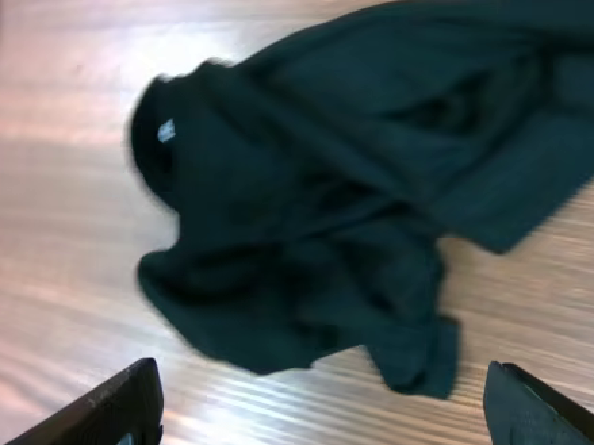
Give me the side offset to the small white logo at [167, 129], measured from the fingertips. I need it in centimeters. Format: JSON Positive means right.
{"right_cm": -12.2}
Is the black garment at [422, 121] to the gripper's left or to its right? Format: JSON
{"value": "right"}
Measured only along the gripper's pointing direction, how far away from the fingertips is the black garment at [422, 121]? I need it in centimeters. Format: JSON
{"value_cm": 22.3}
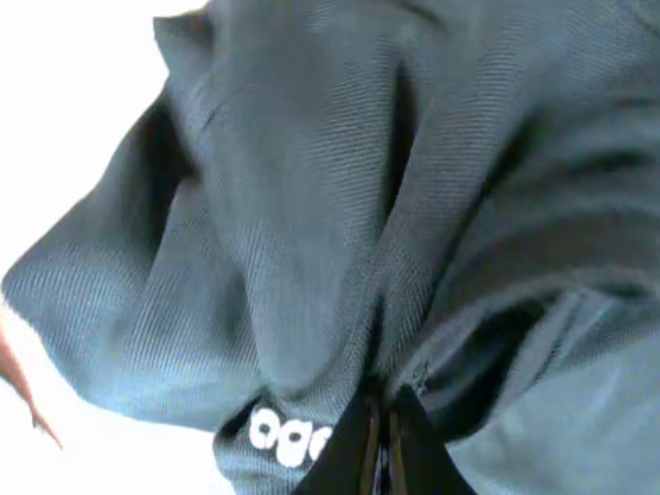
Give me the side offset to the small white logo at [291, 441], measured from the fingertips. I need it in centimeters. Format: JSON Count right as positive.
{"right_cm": -2.8}
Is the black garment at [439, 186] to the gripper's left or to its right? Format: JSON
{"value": "right"}
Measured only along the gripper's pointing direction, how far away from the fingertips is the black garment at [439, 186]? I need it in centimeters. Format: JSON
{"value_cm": 4.3}
